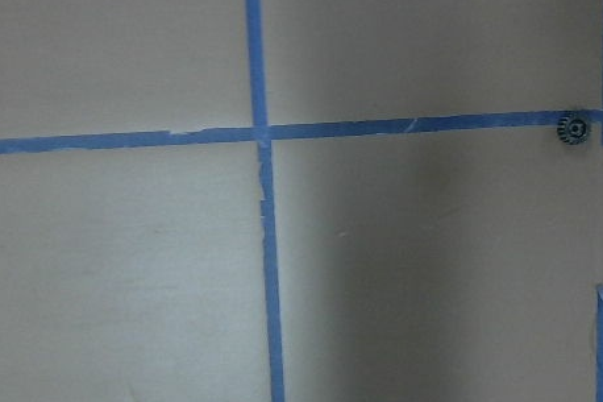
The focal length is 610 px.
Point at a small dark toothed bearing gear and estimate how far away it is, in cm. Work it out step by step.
Pixel: (573, 127)
Edge pixels: (557, 128), (590, 128)
Size in pixels = 590 - 557 = 33 px
True size ≈ 2.3 cm
Depth = focal length * true size / size in pixels = 610 * 2.3 / 33 = 42.5 cm
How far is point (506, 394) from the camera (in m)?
0.455
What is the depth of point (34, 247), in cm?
42.9
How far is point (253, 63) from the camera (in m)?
0.417
